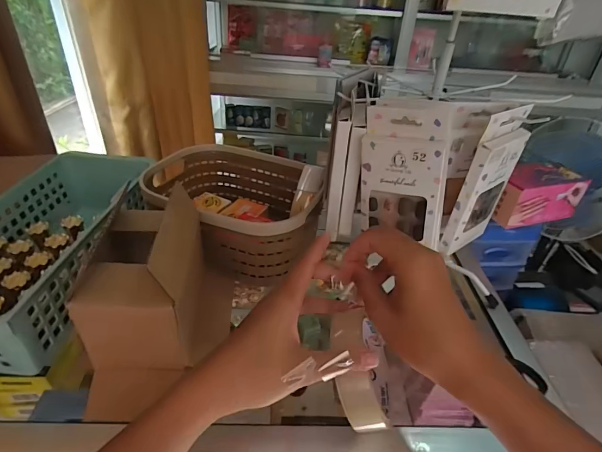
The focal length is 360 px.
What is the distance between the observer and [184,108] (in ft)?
4.255

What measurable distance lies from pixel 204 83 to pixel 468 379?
4.874 ft

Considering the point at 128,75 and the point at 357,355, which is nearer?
the point at 357,355

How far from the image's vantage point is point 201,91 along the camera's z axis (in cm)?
142.9

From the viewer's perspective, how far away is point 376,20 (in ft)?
5.775

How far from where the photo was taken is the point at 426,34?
1661 mm

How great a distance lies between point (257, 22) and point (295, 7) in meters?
0.198

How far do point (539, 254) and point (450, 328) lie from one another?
145.8cm

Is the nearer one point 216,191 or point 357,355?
point 357,355

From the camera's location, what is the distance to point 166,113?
1186 millimetres

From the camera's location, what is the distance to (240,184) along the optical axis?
0.547m

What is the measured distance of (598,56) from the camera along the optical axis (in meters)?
1.688

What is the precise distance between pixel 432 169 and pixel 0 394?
2.031ft

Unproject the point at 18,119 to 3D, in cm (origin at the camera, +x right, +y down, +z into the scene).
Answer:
(-49.5, -18.6, 63.2)

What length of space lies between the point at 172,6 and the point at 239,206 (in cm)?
94.4

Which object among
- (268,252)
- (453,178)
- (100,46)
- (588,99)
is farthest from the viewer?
(588,99)

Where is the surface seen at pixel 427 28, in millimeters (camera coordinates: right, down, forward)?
(580, -907, 1655)

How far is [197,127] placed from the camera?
1439 mm

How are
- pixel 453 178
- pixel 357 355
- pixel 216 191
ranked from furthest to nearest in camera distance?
pixel 216 191
pixel 453 178
pixel 357 355

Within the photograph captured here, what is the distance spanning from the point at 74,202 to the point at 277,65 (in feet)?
4.694

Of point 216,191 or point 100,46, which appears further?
point 100,46

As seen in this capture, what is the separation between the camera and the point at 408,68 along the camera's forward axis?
1.666 meters

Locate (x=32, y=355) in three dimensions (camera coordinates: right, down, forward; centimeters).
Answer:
(-23.6, 11.4, 31.7)
